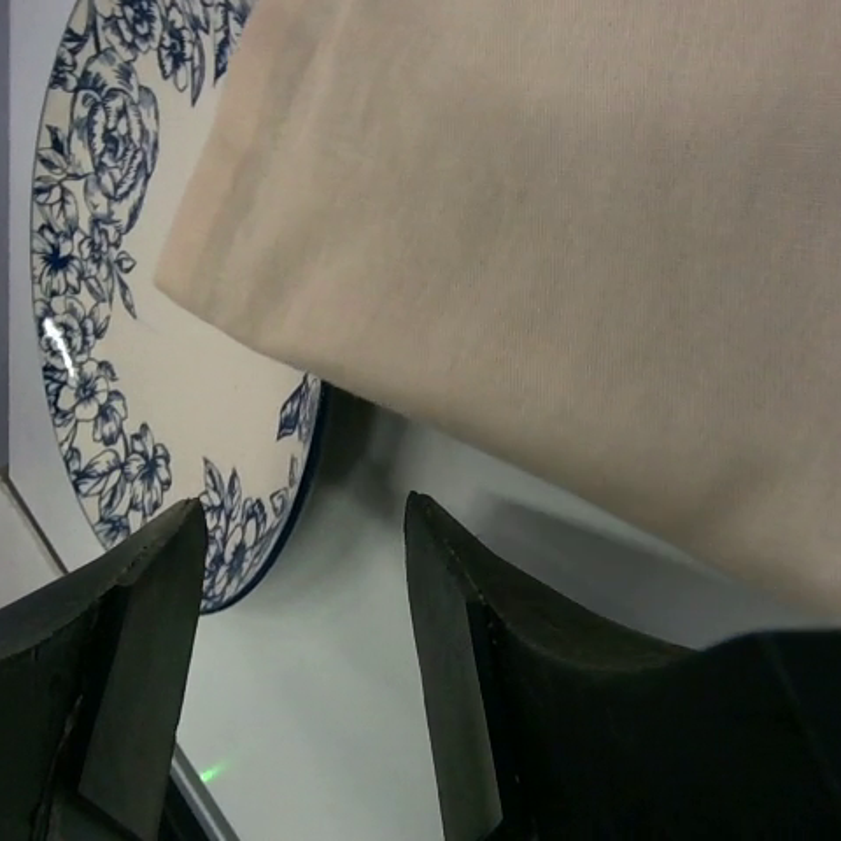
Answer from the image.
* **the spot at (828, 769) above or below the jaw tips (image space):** below
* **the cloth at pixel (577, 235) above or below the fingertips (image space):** above
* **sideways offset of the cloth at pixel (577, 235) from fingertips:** 5.1 cm right
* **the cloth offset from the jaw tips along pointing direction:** 2.8 cm
